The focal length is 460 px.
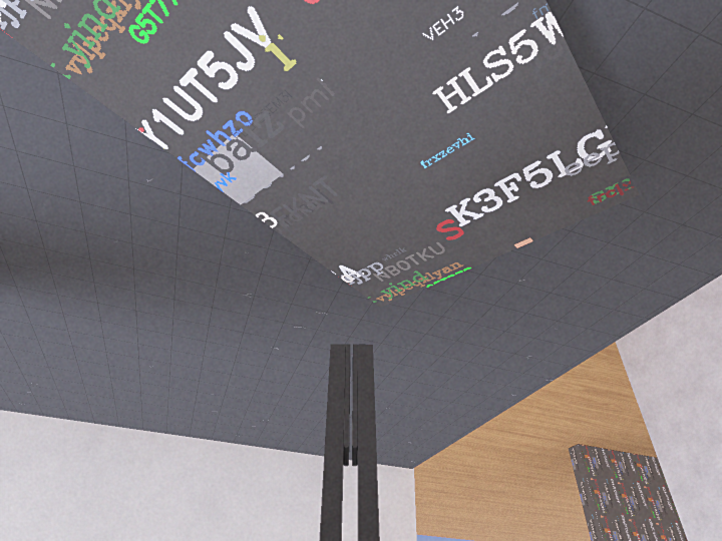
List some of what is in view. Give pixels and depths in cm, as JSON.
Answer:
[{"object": "book", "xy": [354, 119], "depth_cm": 16.6}]

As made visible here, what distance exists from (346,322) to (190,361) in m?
0.14

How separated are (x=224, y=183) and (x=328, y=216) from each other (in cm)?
4.7

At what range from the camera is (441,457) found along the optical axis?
99.86 inches

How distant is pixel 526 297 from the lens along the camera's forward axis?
275 mm

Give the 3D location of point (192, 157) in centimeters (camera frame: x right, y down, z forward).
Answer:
(-6.7, -4.5, 18.2)

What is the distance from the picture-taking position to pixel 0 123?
0.632ft

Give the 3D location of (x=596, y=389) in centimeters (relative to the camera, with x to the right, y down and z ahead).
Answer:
(93.4, 47.2, 180.9)

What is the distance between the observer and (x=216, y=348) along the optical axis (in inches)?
13.30

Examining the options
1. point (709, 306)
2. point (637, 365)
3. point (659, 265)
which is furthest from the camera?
point (637, 365)

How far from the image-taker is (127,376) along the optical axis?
14.97 inches

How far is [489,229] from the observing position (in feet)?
0.68

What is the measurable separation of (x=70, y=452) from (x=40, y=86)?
42.3 cm

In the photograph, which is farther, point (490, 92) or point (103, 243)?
point (103, 243)

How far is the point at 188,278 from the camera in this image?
272mm

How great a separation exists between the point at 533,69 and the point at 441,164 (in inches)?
1.82

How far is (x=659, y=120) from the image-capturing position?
7.13 inches

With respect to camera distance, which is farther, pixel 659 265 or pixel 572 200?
pixel 659 265
